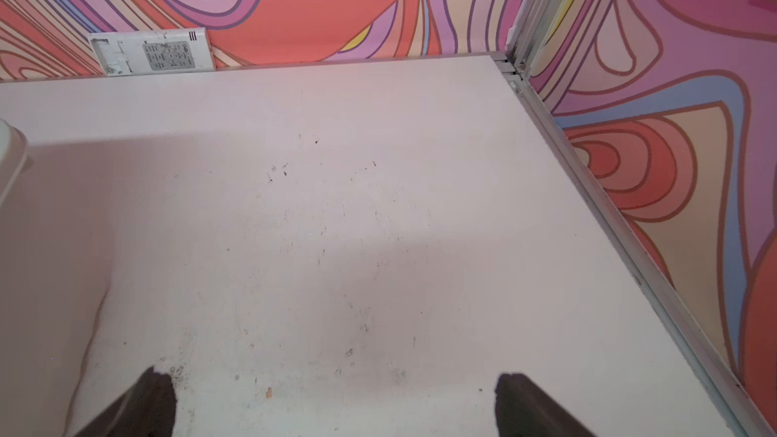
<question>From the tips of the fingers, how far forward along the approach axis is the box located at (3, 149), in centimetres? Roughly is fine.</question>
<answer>10</answer>
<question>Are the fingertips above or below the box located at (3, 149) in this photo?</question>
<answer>below</answer>
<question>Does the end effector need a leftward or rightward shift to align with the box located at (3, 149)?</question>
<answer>left</answer>
